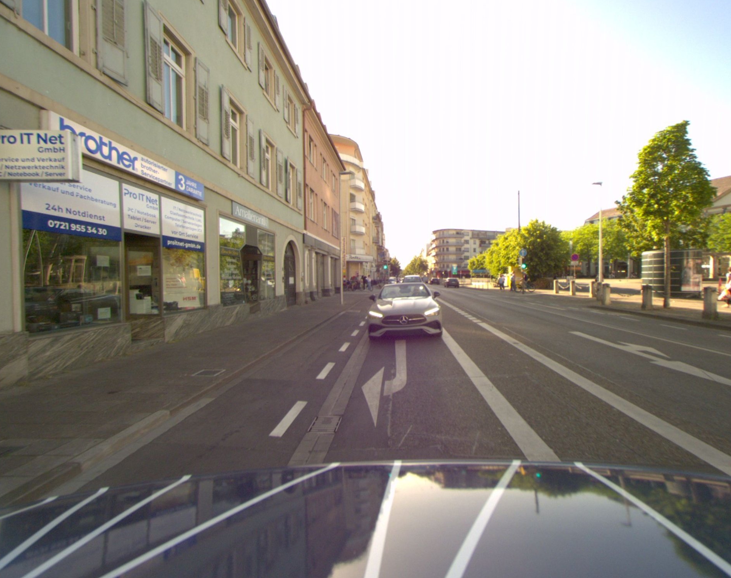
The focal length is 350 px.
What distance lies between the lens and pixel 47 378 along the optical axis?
18.4ft

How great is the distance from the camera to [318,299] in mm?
21969

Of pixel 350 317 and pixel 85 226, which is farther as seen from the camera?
pixel 350 317

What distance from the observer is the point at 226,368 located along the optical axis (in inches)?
254

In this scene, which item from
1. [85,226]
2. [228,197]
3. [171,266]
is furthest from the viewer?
[228,197]

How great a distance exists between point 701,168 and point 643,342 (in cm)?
1026

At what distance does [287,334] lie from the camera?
10017 mm

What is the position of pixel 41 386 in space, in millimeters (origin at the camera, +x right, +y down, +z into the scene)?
(-4535, 1379, 5480)

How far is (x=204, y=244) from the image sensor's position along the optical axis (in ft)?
32.2

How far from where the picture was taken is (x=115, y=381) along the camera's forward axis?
5.83 metres

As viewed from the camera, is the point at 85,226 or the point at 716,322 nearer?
the point at 85,226

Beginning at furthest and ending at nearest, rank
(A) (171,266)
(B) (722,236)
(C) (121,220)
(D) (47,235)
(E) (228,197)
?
(B) (722,236) > (E) (228,197) > (A) (171,266) > (C) (121,220) > (D) (47,235)

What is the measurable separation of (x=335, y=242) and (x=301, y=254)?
10.2 metres

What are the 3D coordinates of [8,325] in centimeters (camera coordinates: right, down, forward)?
(-467, 47, 515)

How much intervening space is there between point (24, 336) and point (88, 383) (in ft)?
3.45

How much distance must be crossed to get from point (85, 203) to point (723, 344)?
1260 centimetres

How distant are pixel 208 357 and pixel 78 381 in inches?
77.7

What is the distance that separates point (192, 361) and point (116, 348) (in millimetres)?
1282

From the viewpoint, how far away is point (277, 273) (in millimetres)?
15439

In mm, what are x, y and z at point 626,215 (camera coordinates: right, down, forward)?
(19512, -5518, 24353)

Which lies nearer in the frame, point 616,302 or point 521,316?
point 521,316

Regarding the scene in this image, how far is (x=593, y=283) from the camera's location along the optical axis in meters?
20.8

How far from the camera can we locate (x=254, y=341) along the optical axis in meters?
9.04
